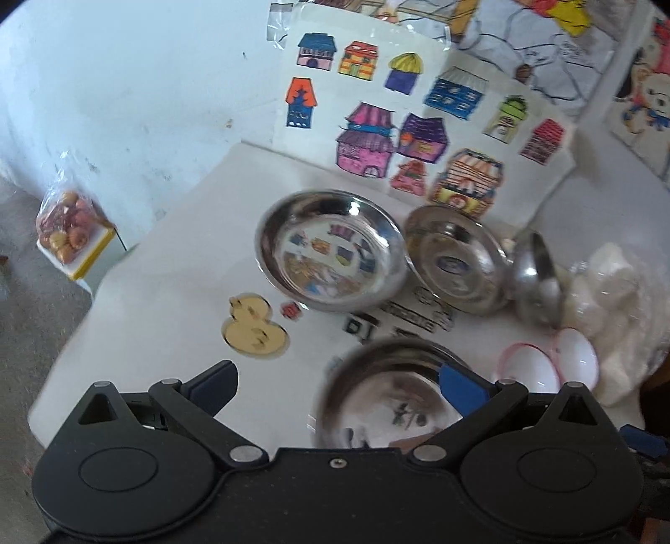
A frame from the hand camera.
| depth offset the spot at pixel <181, 188> relative to the spot at pixel <334, 138> (inches) | 7 |
| the spot at pixel <394, 306> distance from lens (inches) | 13 |
| the spot at pixel <495, 269> or the spot at pixel <305, 70> in front | spot at pixel <305, 70> |
| depth of the spot at pixel <193, 47> (inches) | 13 |
| the spot at pixel <543, 253> distance from viewpoint (inches) | 14 |
